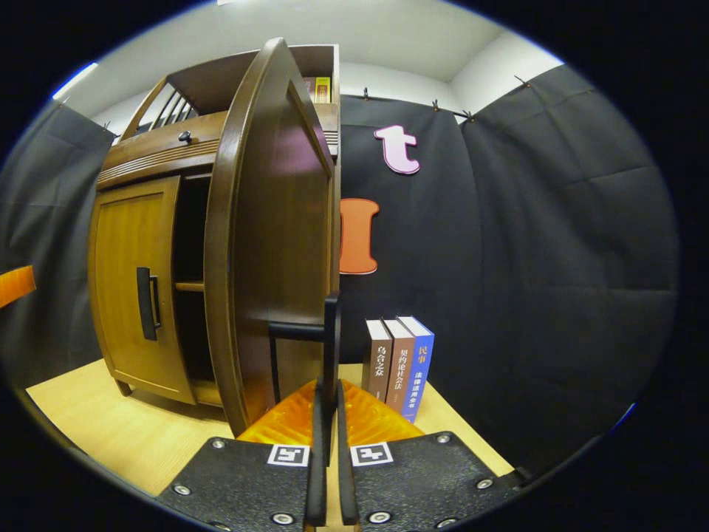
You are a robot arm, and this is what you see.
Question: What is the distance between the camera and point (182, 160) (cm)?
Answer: 32

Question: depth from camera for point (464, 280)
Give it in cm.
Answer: 89

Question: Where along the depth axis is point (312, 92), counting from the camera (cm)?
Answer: 49

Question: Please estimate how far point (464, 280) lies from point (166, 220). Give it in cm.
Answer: 99

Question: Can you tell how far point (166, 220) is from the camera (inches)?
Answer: 13

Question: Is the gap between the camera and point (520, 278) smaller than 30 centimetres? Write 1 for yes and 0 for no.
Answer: 0

